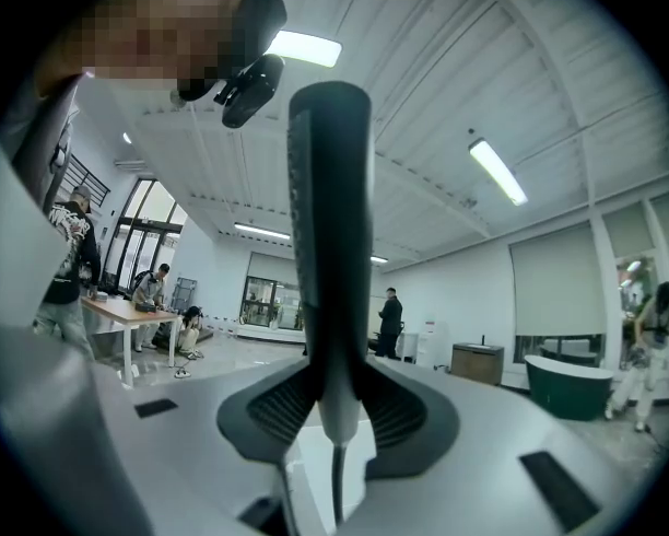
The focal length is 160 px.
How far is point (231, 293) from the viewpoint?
405.9cm

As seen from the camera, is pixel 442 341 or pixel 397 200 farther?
pixel 442 341

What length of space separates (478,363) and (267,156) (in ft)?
13.271

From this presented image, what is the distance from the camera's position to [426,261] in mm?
3768

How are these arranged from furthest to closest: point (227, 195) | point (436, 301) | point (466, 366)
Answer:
point (436, 301) > point (227, 195) > point (466, 366)

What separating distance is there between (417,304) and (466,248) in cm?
176.1

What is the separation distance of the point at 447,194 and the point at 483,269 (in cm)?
171.1

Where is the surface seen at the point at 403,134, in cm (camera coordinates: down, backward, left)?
(-130.3, -126.8, -65.3)

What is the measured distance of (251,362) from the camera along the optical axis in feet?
8.082

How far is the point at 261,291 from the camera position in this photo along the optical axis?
4.435 m

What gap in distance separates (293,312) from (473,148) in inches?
194.29

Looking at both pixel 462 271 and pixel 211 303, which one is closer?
pixel 462 271

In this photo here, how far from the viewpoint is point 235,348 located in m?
2.963

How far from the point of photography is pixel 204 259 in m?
3.915

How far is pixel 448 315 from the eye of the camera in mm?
2912

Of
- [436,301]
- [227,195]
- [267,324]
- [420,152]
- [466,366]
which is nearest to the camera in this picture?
[420,152]

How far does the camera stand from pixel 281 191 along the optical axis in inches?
94.43

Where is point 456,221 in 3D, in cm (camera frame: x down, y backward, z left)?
(-82.5, -239.4, -209.7)

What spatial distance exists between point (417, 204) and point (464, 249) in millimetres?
1704

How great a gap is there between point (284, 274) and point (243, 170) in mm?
3225

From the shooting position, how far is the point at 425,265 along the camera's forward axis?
148.89 inches

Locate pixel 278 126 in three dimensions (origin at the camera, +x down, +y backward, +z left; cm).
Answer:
(-139.2, -130.2, 56.2)
